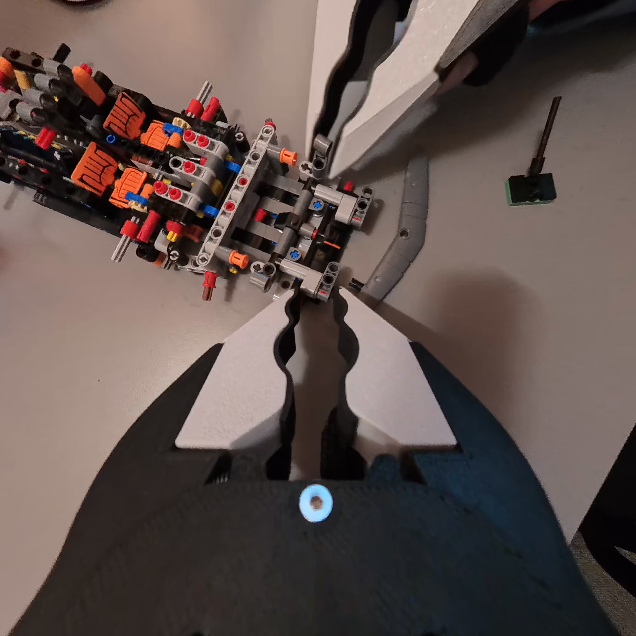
Order the grey corner block @ (321, 279) and the spot at pixel (3, 307) by distance to the camera: which is closest? Tell me briefly. -> The grey corner block @ (321, 279), it seems.
Order the spot at pixel (104, 538) and the lego model @ (220, 206) by distance to the camera: which is closest? Tell me briefly. -> The spot at pixel (104, 538), it seems.
What is the true 3D distance from the lego model @ (220, 206) to the spot at pixel (65, 186)? Tell me briefly. -> 87 millimetres or so.
Tell me the distance between the camera and the spot at pixel (65, 186). Answer in a sentence. -> The camera is 150 millimetres from the spot at pixel (65, 186).
Checking: how far is the spot at pixel (180, 327) from my camera right now? Answer in a sentence. -> I'd estimate 163 millimetres.
From the camera's point of view, is the spot at pixel (614, 408) more than 70 millimetres away? Answer yes or no. -> yes
